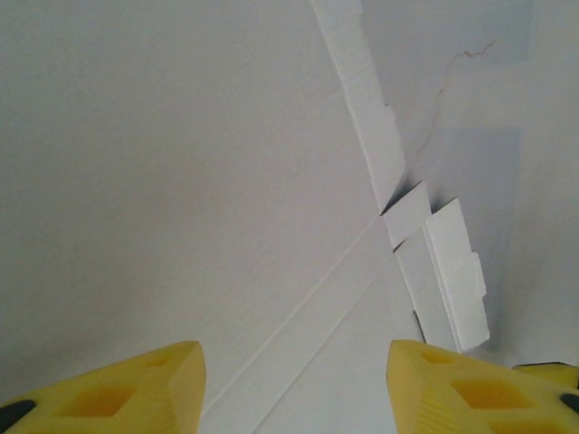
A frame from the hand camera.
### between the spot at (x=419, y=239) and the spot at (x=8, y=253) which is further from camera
the spot at (x=419, y=239)

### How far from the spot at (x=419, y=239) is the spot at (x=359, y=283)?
approx. 0.055m

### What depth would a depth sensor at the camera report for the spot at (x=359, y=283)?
approx. 0.181m

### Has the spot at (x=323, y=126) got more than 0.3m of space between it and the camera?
no

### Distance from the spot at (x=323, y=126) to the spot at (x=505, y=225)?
approx. 0.228m

